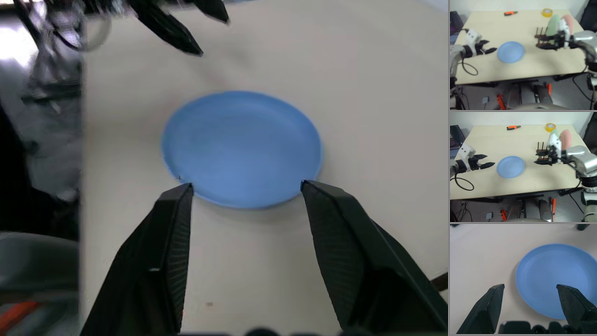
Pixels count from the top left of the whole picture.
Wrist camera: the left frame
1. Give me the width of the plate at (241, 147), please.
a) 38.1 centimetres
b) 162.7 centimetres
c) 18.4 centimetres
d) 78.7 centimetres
c
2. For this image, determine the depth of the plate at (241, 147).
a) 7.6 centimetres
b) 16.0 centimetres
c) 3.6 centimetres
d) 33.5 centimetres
d
